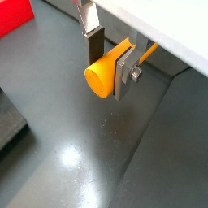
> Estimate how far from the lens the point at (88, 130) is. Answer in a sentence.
Along the camera's viewing axis, the point at (88, 130) is 19 centimetres out.
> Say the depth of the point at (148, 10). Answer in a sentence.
From the viewpoint of this photo, the point at (148, 10) is 6 centimetres away.
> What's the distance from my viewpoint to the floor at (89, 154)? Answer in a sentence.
As far as I can tell, the floor at (89, 154) is 17 centimetres from the camera.
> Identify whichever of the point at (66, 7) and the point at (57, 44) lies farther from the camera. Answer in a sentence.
From the camera's viewpoint, the farther of the point at (66, 7) and the point at (57, 44) is the point at (66, 7).
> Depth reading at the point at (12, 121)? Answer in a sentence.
The point at (12, 121) is at a depth of 19 centimetres.
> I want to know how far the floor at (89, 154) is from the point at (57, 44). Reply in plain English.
Straight-line distance, the floor at (89, 154) to the point at (57, 44): 21 centimetres.
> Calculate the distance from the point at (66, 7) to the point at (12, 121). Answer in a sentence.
A string stretched from the point at (66, 7) to the point at (12, 121) would measure 26 centimetres.
